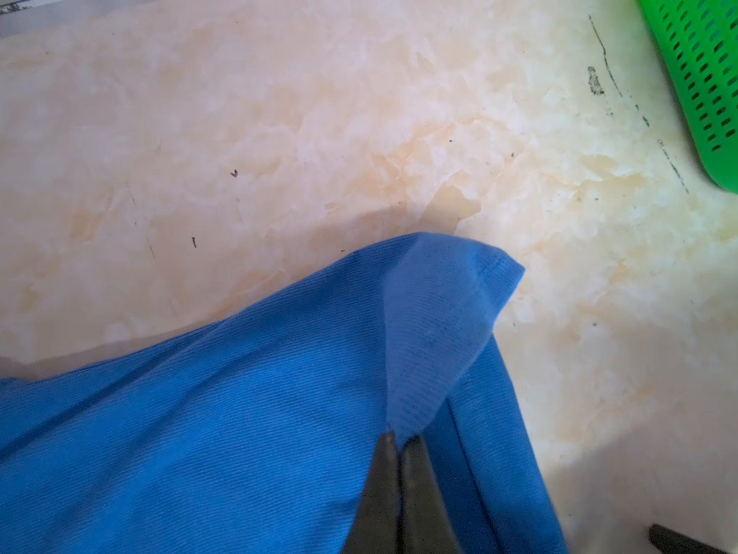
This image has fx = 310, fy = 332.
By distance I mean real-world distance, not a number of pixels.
As the crow flies, the spot at pixel (172, 513) to the spot at pixel (91, 343) is 10 centimeters.
The spot at pixel (612, 64) is more remote from the camera than the spot at pixel (172, 513) by 3 centimeters.
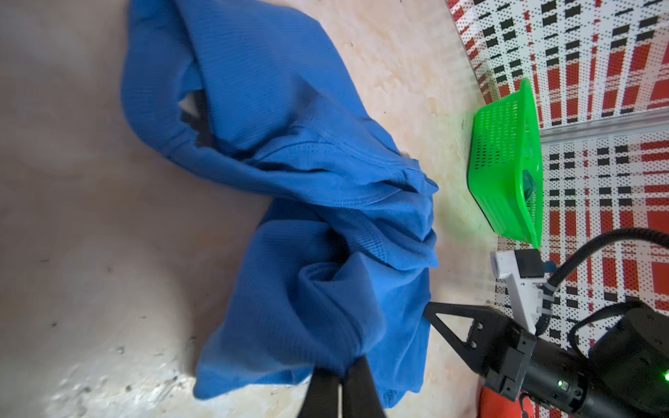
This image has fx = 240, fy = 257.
As the crow flies, the spot at pixel (596, 325) to the spot at pixel (98, 186) is 92 centimeters.
The spot at pixel (596, 325) is more remote from the camera than the spot at pixel (614, 383) by 36 centimeters.
